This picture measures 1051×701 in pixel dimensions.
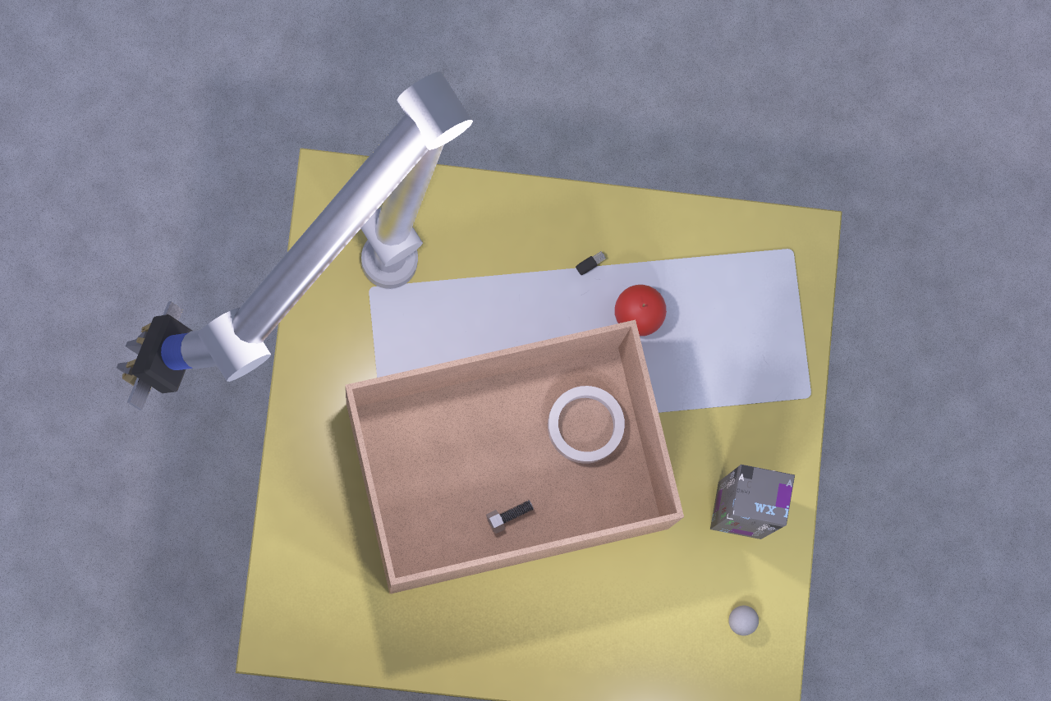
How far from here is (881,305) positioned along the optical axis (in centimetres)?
433.3

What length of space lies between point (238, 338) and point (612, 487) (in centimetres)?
73.0

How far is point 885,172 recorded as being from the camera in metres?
4.372

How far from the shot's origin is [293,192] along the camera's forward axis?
4.299 meters

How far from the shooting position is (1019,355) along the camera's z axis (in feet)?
14.220

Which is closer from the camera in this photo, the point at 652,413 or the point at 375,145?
the point at 652,413

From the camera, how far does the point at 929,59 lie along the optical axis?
441.1 centimetres

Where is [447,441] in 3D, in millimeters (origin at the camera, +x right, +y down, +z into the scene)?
(-103, 121, 3303)

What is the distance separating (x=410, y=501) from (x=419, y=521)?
3.0 centimetres

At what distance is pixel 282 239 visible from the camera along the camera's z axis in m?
4.284

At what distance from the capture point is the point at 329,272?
333.5 centimetres

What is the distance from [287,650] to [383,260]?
0.533 m

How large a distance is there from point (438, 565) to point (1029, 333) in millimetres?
1494

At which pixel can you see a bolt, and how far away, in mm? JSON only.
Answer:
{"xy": [507, 515], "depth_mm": 3275}

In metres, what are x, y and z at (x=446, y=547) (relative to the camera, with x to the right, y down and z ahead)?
(-0.105, 0.260, 3.280)

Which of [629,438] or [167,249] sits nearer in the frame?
[629,438]

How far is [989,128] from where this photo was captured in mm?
4398

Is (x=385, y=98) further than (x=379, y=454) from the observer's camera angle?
Yes
